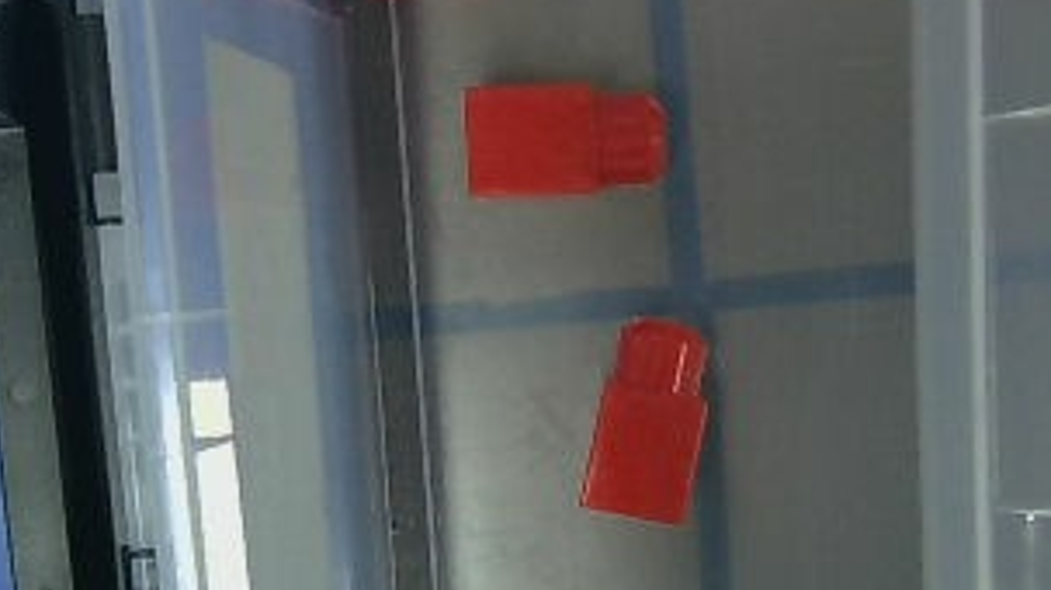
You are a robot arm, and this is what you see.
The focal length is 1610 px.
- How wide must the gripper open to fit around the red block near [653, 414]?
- 2.9 cm.
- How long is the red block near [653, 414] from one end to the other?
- 5.8 cm.
